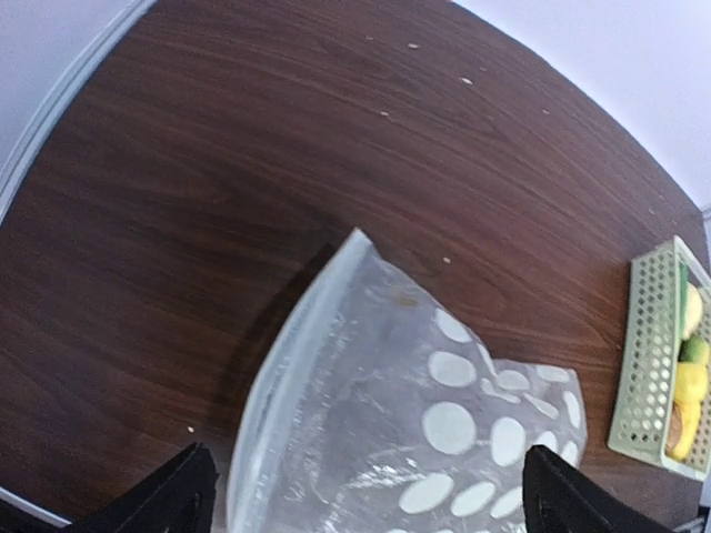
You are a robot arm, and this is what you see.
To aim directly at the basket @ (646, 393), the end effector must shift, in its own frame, down.
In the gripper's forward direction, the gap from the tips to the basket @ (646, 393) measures 18.9cm.
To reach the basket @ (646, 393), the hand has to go right.
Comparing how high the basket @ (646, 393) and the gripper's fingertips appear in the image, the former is higher.
